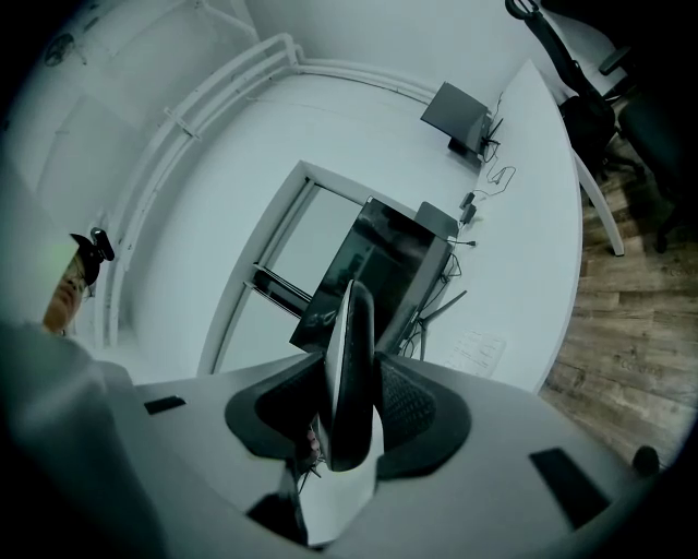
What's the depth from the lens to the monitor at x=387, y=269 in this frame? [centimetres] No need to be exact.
56 cm.
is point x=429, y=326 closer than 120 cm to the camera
Yes.
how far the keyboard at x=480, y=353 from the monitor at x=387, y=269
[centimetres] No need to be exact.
37 cm.
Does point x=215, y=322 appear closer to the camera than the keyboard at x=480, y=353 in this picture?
No.
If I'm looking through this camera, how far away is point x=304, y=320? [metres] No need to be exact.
0.56 m.
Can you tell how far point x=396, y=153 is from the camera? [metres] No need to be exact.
0.83 m.
